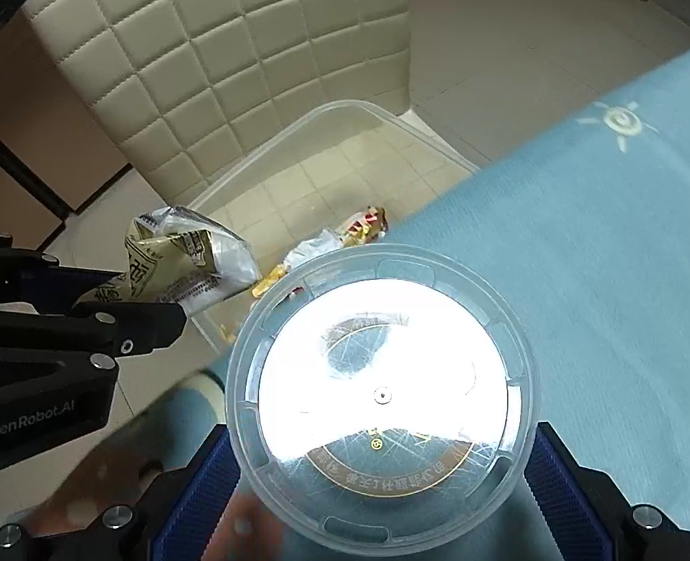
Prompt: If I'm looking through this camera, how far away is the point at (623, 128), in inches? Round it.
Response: about 7 in

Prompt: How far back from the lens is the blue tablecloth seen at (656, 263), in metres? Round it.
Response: about 0.15 m

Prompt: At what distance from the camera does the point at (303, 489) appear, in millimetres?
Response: about 110 mm

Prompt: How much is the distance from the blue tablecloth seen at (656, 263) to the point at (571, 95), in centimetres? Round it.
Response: about 137 cm

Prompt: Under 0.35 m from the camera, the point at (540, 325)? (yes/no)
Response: yes

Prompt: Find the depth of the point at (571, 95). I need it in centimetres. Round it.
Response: about 120 cm

